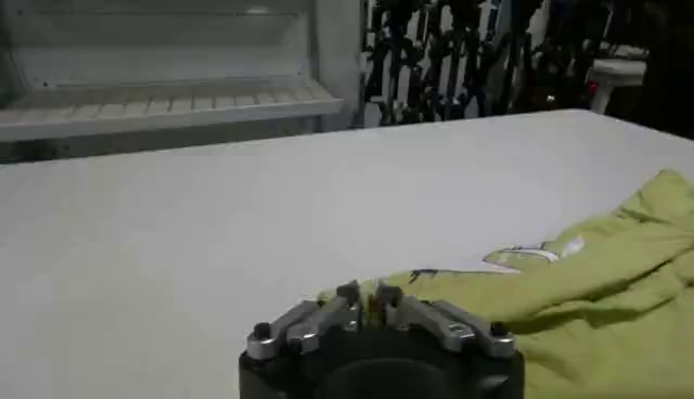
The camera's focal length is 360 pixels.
Input: So is the surface at (553, 261) further from the camera than 20 cm, would you say?
1: Yes 2: No
Output: 1
Input: depth of the surface at (393, 279)
1: 28.5 cm 2: 41.0 cm
Output: 1
Input: How far away from the viewer does the surface at (268, 296) sit?
1: 28.1 cm 2: 56.3 cm
Output: 1
Input: Depth-wise, which is further back, the surface at (457, 288) or the surface at (412, 56)?
1: the surface at (457, 288) 2: the surface at (412, 56)
Output: 2
Input: Answer this for the image: the surface at (569, 82) closer to the camera than the surface at (38, 82)?
1: Yes 2: No
Output: 2
Input: Please determine how far apart the surface at (457, 288) and the surface at (38, 82) are.
1: 64.3 cm 2: 300.0 cm 3: 29.8 cm 4: 138.9 cm
Output: 4
Input: Next, the distance between the surface at (553, 261) and the surface at (393, 279).
1: 14.2 cm 2: 66.5 cm 3: 23.7 cm 4: 39.7 cm
Output: 1
